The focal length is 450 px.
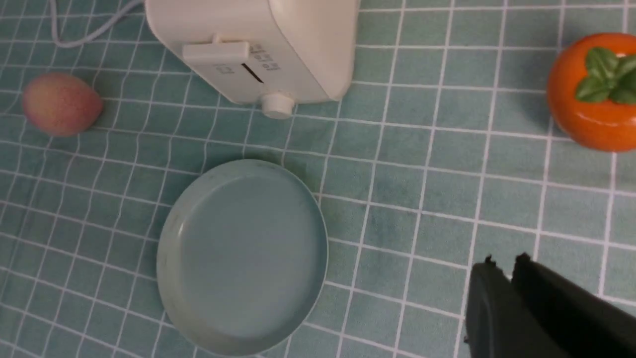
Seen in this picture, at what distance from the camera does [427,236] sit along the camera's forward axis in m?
0.401

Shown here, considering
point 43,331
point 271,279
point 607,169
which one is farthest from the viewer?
point 43,331

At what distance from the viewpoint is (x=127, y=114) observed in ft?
1.849

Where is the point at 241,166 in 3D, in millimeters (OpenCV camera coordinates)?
(-89, -22, 465)

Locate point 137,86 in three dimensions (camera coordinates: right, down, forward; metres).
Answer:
(-0.238, -0.126, 0.568)

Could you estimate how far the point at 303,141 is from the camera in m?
0.466

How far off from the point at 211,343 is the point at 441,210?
256 millimetres

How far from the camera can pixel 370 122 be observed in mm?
446

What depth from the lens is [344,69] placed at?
40.8 cm

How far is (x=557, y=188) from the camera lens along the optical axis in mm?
373

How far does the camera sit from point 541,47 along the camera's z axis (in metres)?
0.404

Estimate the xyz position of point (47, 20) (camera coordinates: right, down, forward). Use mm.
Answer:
(-413, -246, 666)

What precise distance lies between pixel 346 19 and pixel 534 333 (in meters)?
0.366

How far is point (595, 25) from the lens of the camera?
1.287 feet

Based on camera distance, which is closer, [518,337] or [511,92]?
[518,337]

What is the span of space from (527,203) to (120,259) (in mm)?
431

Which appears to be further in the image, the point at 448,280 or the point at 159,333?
the point at 159,333

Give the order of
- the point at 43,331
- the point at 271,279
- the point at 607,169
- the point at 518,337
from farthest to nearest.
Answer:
the point at 43,331, the point at 271,279, the point at 607,169, the point at 518,337

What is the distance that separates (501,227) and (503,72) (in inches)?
5.59

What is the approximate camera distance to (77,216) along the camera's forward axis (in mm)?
556

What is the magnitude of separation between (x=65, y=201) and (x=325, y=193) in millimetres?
351

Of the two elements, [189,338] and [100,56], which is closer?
[189,338]

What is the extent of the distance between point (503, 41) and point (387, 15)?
4.72 inches
